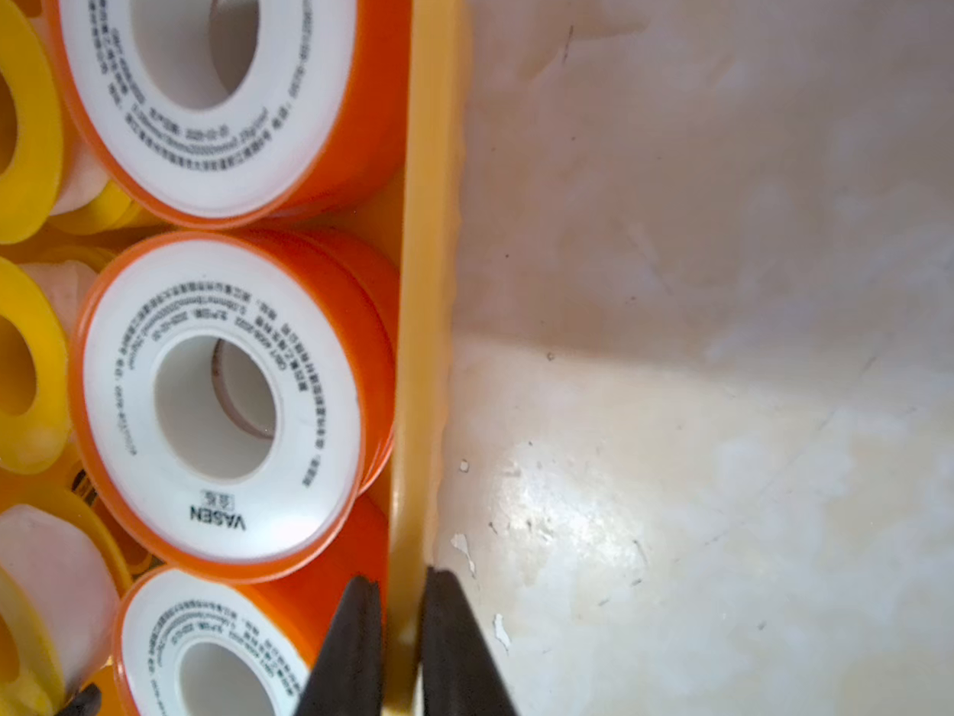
So if I just push forward from here, do I pass within 30 mm of the orange sealing tape roll at 216,649? No.
How far away does the orange sealing tape roll at 216,649 sit from the point where this was shot? Roughly is fine. 132 mm or so.
